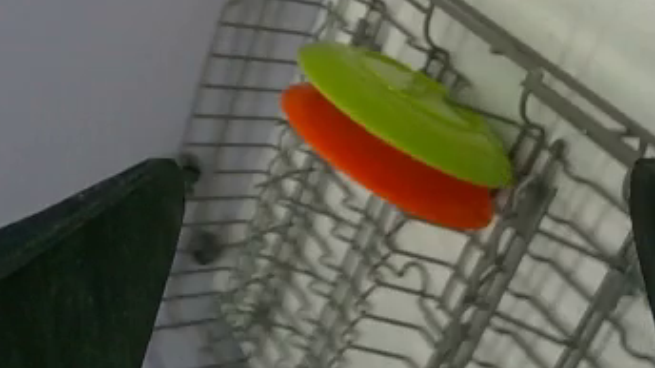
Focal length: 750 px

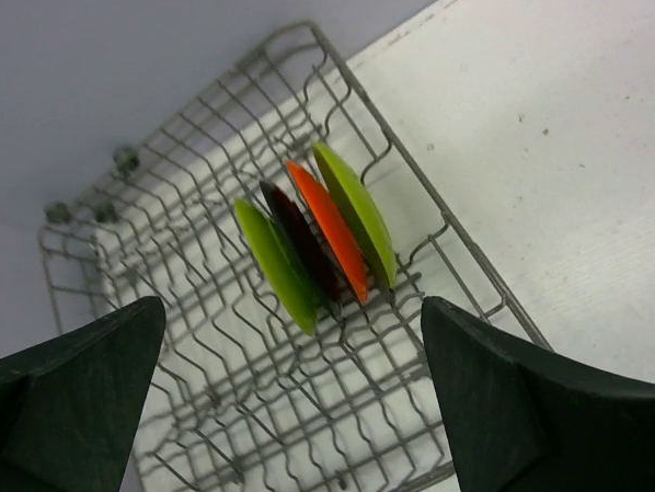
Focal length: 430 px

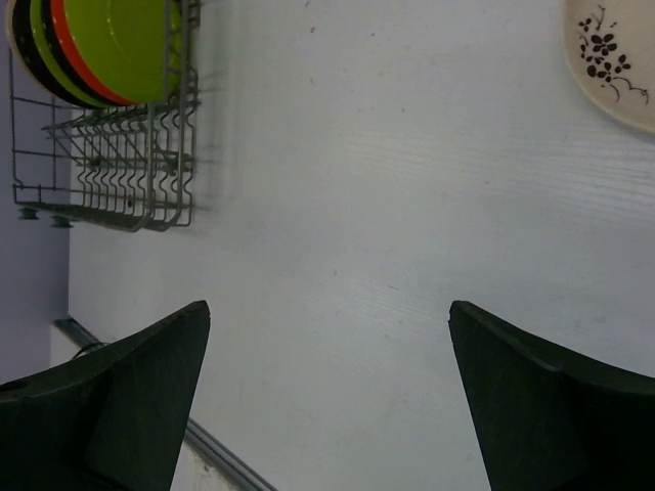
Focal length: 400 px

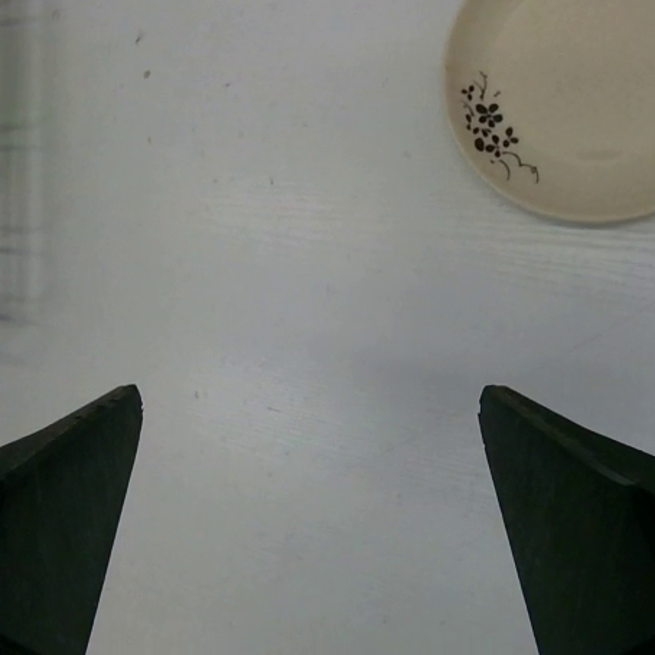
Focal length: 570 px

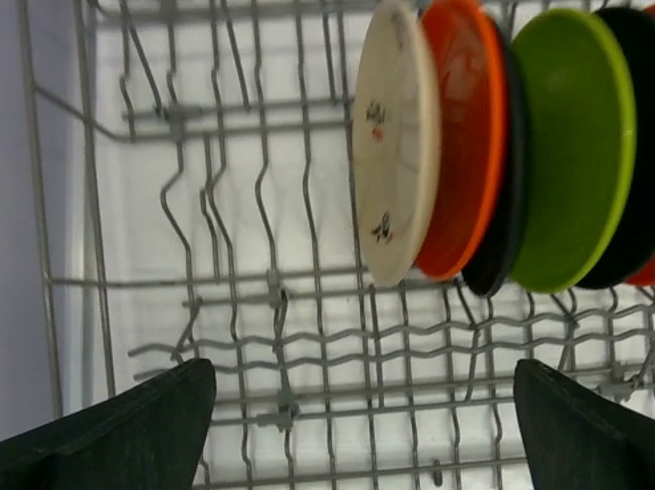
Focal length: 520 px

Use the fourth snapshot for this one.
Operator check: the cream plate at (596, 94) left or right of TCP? right
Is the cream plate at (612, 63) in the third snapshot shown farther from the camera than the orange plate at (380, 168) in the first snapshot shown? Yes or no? No.
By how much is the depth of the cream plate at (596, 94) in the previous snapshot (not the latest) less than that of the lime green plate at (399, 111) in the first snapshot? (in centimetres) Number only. 11.4
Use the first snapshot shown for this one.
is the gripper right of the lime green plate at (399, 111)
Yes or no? Yes.
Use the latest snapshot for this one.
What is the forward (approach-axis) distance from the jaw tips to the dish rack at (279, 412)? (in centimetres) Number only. 8.9
